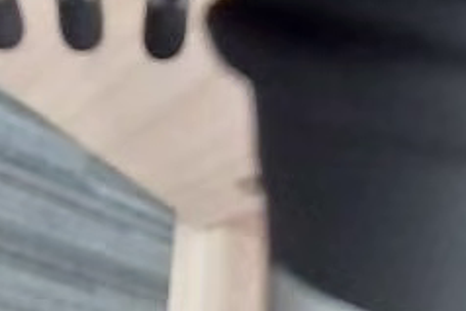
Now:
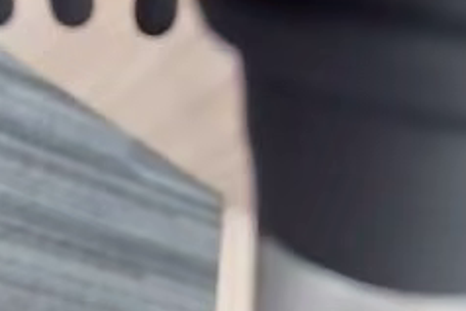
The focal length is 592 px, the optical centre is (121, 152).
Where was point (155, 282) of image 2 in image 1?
[108, 295]
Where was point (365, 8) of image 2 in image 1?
on the gripper
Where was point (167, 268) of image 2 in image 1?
[119, 282]
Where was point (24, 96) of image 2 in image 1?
out of view
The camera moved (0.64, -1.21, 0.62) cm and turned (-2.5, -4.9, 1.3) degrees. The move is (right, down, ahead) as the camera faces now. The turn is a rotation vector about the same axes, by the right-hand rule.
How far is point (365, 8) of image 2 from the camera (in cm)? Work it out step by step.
In image 1: it moves with the camera, so can't triangulate
Depth by eye ≈ 4.9 cm
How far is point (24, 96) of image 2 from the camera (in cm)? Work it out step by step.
In image 1: out of view, so can't triangulate
Depth by eye ≈ 54.1 cm
